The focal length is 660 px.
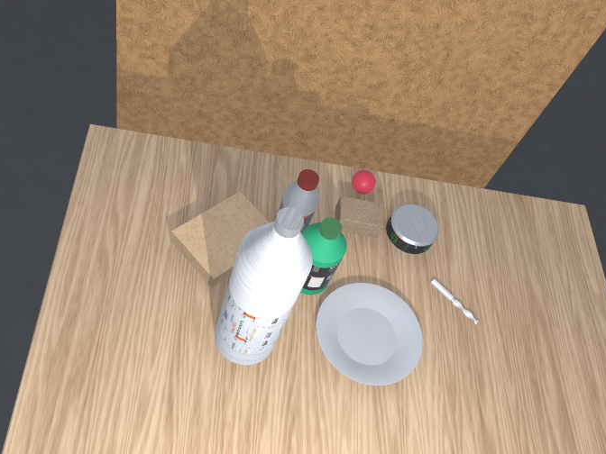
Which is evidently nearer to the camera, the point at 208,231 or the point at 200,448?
the point at 200,448

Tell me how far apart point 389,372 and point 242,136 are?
80.8 cm

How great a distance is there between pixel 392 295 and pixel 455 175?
0.752m

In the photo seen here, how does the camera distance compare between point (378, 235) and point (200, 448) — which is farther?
point (378, 235)

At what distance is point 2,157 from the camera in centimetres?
181.2

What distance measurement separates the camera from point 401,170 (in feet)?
5.537

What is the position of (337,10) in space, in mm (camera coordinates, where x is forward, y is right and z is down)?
(1282, 68, -422)

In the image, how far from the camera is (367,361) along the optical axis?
976 mm

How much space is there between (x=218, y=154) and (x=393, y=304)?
39.1cm

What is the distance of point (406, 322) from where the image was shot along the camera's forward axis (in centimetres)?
101.9

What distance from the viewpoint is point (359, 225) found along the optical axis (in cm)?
108.3

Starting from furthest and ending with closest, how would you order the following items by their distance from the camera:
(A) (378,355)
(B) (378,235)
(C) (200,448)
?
1. (B) (378,235)
2. (A) (378,355)
3. (C) (200,448)

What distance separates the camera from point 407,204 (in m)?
1.125

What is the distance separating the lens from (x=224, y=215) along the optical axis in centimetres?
102.9

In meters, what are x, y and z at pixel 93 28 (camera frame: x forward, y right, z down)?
(2.158, -0.685, -0.650)

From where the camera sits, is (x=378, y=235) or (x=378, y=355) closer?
(x=378, y=355)

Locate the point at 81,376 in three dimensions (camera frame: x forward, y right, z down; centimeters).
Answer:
(87.4, -29.3, 19.8)

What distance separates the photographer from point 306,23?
4.299 feet

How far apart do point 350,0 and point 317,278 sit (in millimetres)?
590

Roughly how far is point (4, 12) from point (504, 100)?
1593 mm

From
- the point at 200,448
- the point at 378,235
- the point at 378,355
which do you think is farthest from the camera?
the point at 378,235

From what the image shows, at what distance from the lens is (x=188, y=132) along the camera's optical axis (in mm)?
1583

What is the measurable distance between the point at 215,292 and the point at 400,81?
0.701 meters
